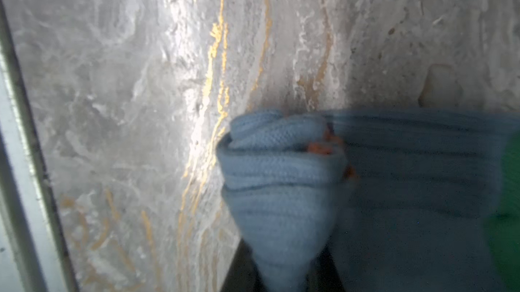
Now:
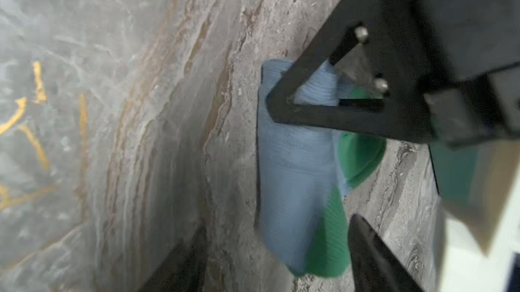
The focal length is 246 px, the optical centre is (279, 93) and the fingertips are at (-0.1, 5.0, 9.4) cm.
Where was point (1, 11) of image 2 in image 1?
[77, 155]
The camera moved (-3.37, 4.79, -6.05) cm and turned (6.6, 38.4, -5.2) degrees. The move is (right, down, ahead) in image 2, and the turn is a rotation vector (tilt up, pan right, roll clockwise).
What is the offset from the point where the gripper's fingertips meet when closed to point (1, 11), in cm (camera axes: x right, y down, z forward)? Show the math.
In image 1: (77, 155)
Lens distortion: small
Without the rotation = (77, 155) rotated by (-6.6, -38.4, 5.2) degrees = (-1032, 326)
Parallax in x = -1032 - 1 = -1033 px
Pixels from centre = -1032 - 279 = -1311 px
Depth = (focal length * move right - pixels from centre * move ahead) / parallax = (246 * (-3.37) - (-1311) * (-6.05)) / (-1033) = (-829.02 - 7931.55) / (-1033) = -8760.57 / (-1033) = 8.5 cm
Right of the camera ~ -9.7 cm
Down from the camera ~ -2.7 cm
From the fingertips = (right, down, depth) - fingertips = (-9.7, -2.7, 8.5) - (-0.1, 5.0, 9.4) = (-9.6, -7.7, -0.9) cm
Between the fingers? no
